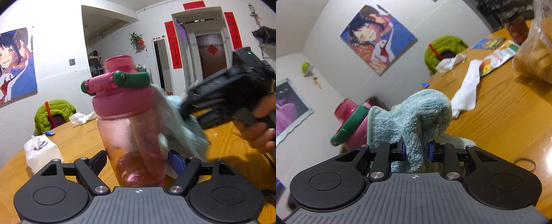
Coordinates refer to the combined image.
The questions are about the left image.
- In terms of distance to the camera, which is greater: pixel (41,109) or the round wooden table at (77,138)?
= pixel (41,109)
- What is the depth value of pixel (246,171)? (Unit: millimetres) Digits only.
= 183
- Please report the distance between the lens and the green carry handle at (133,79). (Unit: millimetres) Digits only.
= 99
